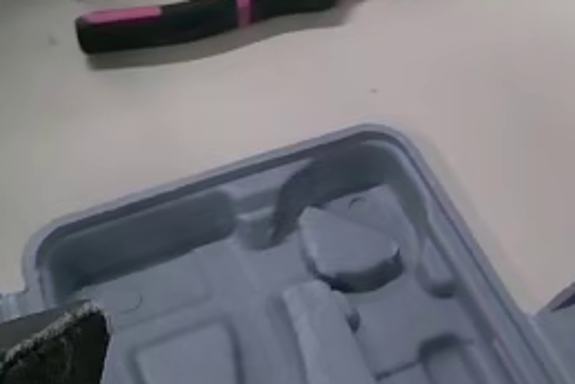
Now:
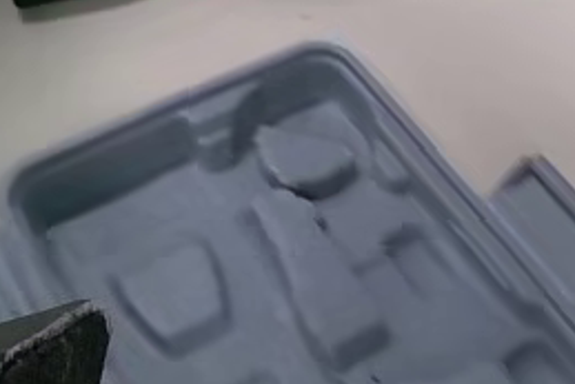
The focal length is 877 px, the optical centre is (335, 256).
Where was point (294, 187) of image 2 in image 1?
[331, 277]
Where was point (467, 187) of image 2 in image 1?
[513, 302]
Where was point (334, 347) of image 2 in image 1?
out of view
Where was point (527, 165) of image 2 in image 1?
out of view
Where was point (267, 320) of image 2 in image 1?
out of view
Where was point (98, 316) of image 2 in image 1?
on the gripper
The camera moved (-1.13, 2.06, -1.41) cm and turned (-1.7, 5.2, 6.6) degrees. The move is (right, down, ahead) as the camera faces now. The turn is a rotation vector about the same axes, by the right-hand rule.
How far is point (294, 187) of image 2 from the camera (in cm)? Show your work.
Match in image 1: (331, 277)
Lens distortion: small
Corrected for the turn = (331, 277) rotated by (1.7, -5.2, -6.6) degrees = (252, 256)
Shift in y = 256 − 187 = 69 px
Pixels from centre = 256 − 256 = 0 px
Depth = (focal length × move down − pixels from centre × move ahead) / shift = (877 × 2.06 − 0 × (-1.41)) / 69 = (1806.62 − 0) / 69 = 1806.62 / 69 = 26.2 cm
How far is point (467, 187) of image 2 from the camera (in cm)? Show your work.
Match in image 1: (513, 302)
Lens distortion: small
Corrected for the turn = (513, 302) rotated by (1.7, -5.2, -6.6) degrees = (434, 260)
Shift in y = 260 − 187 = 73 px
Pixels from centre = 260 − 256 = 4 px
Depth = (focal length × move down − pixels from centre × move ahead) / shift = (877 × 2.06 − 4 × (-1.41)) / 73 = (1806.62 − (-5.64)) / 73 = 1812.26 / 73 = 24.8 cm
